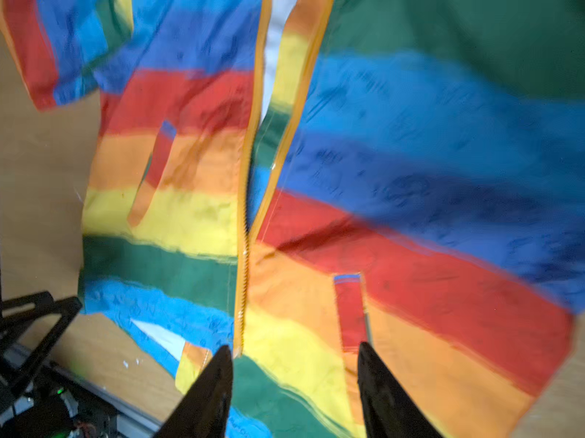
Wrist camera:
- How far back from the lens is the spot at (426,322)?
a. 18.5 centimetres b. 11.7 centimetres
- a. 18.5 centimetres
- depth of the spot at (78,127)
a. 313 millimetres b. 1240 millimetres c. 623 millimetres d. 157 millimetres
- a. 313 millimetres
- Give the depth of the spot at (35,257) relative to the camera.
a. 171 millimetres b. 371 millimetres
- b. 371 millimetres
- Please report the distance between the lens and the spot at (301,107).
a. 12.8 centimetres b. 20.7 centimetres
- b. 20.7 centimetres
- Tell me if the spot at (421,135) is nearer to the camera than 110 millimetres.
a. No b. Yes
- a. No
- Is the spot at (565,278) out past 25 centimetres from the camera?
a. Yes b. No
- b. No
